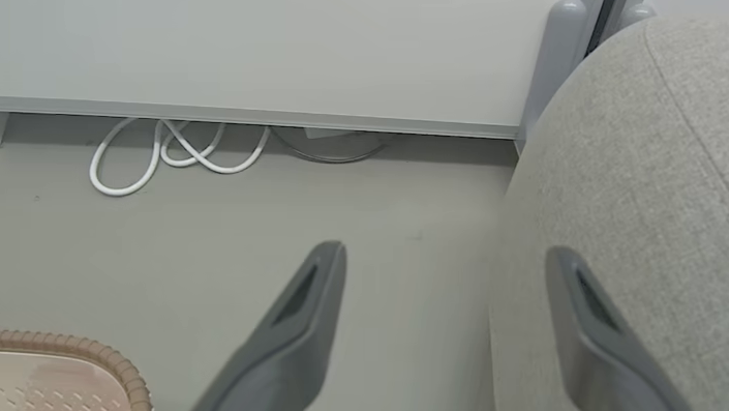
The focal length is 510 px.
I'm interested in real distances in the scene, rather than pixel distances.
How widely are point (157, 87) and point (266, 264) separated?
0.777 ft

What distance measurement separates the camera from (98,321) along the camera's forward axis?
20.17 inches

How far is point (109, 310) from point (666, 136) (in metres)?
0.511

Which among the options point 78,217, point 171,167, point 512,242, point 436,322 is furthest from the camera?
point 171,167

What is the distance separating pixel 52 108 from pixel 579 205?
62.5cm

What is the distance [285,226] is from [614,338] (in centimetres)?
54.4

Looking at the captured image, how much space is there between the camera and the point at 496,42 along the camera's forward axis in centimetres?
54.5

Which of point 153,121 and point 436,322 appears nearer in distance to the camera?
point 436,322

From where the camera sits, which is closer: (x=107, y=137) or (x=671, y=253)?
(x=671, y=253)

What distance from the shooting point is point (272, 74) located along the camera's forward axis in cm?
59.2

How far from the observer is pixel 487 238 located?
1.932 feet

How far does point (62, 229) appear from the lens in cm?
59.8

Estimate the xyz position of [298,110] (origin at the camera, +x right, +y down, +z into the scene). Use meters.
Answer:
(-0.076, -0.112, 0.623)

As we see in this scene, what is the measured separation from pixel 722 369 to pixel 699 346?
0.033ft

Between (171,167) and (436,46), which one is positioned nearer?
(436,46)

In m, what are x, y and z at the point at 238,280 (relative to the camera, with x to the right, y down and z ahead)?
(-0.129, 0.078, 0.547)

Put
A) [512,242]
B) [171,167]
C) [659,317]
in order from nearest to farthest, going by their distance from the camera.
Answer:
1. [659,317]
2. [512,242]
3. [171,167]

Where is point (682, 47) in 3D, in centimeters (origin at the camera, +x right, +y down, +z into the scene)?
(15.2, -7.7, 22.4)

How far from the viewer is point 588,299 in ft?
0.273

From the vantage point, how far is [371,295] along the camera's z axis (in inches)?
20.96

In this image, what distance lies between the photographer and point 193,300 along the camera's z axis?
1.734ft

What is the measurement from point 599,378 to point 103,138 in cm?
74.7

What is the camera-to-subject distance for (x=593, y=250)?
0.660 ft
